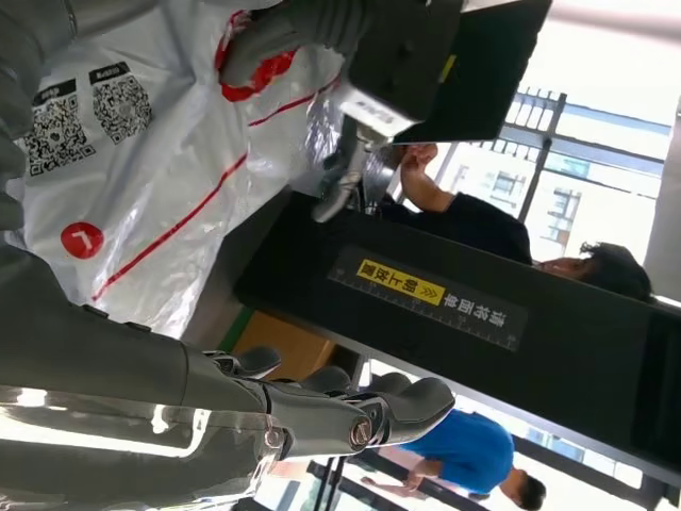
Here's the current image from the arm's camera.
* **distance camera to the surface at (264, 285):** 0.49 m
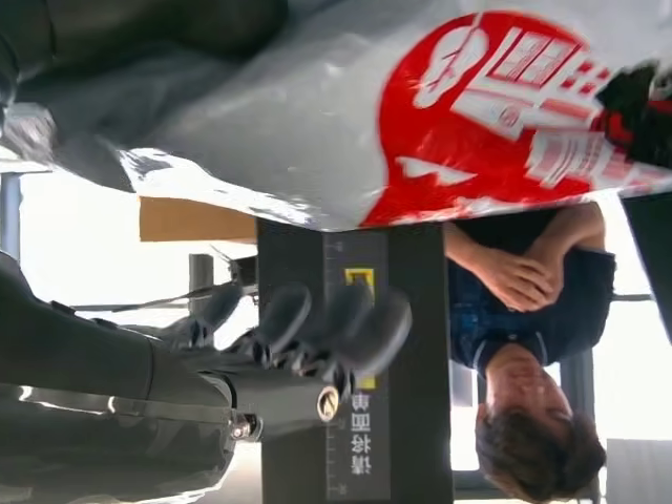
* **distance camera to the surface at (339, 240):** 0.34 m
